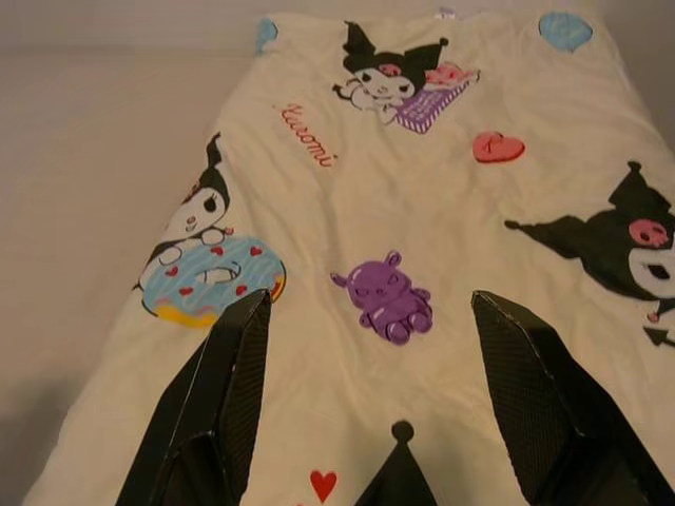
What's the distance from my viewpoint to the spot at pixel [207, 369]?
1) 8 centimetres 2) 29 centimetres 3) 15 centimetres
1
Find which of the spot at pixel [565, 218] and the spot at pixel [334, 363] lies farther from the camera.
1) the spot at pixel [565, 218] 2) the spot at pixel [334, 363]
1
What's the depth to the spot at pixel [102, 265]?
1) 54 centimetres 2) 83 centimetres
1
Not the pixel distance, the real one: how far is the spot at pixel [261, 293] from the spot at pixel [565, 218]?
1) 51 centimetres 2) 109 centimetres 3) 74 centimetres
1
